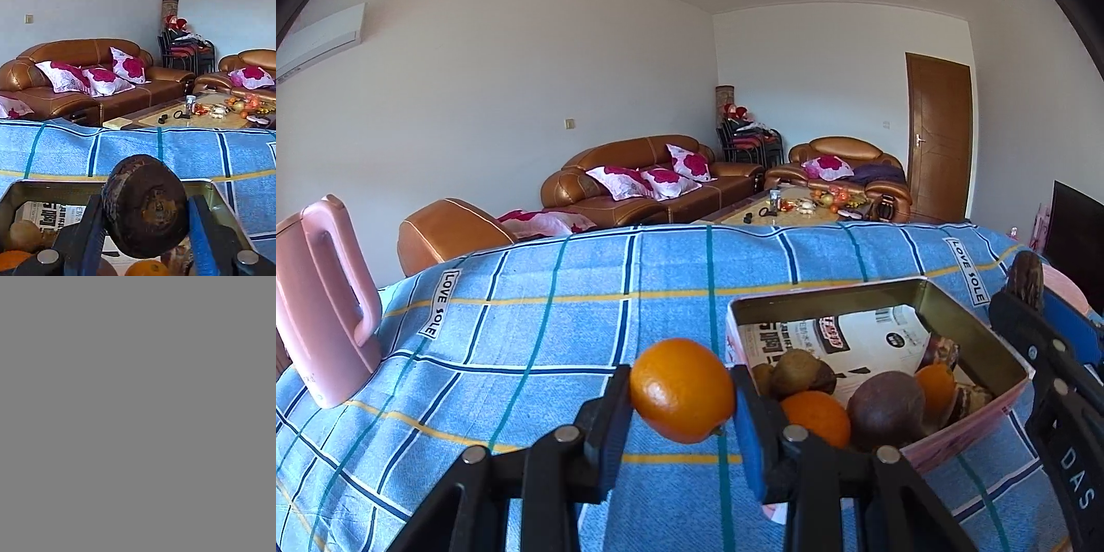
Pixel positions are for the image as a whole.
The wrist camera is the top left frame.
Question: Determine the physical width of the dark round fruit located at (147, 211).
A. 5.1 cm B. 3.4 cm
Answer: B. 3.4 cm

